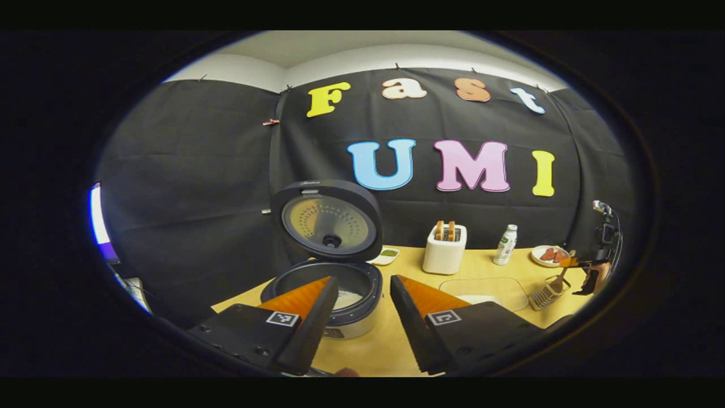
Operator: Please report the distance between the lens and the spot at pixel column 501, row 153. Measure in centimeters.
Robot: It's about 60.0 cm away.
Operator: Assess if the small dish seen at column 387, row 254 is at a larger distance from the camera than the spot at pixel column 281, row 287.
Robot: Yes.
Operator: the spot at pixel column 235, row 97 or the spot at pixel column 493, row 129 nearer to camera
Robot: It looks like the spot at pixel column 493, row 129 is nearer.
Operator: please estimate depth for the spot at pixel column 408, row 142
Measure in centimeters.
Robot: 76.9 cm.
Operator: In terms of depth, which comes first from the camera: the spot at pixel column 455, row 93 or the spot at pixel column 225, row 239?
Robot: The nearer one is the spot at pixel column 455, row 93.
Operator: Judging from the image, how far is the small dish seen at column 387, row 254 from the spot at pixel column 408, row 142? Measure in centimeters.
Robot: Estimated: 58.2 cm.
